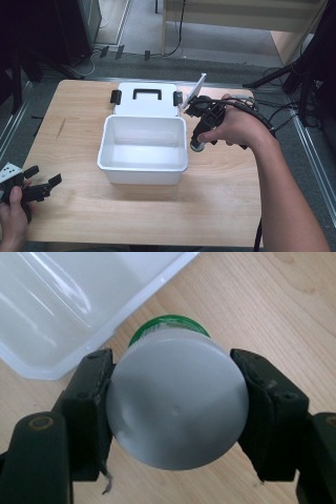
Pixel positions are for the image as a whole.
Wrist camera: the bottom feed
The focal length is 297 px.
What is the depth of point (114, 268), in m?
0.265
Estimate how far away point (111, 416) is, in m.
0.086
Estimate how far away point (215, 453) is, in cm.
8.6
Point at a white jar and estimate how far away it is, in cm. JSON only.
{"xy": [176, 401], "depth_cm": 8.3}
